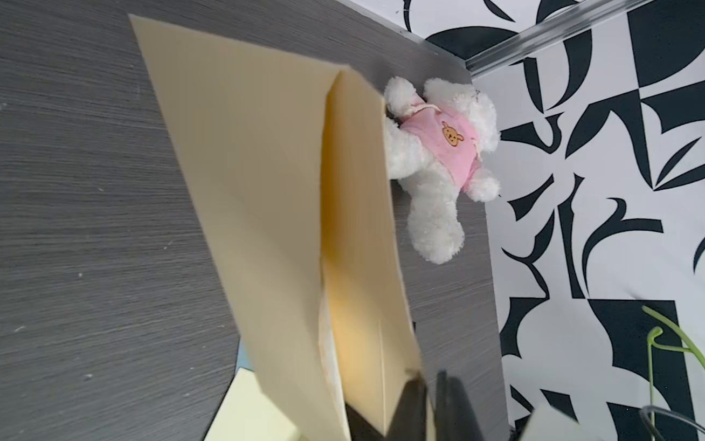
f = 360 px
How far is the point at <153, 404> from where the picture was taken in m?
0.347 m
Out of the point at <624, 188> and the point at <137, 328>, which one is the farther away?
the point at <624, 188>
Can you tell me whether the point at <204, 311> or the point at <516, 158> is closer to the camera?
the point at <204, 311>
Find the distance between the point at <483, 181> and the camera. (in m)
0.517 m
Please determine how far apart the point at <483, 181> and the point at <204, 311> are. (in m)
0.382 m
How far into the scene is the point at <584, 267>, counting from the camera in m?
0.602 m
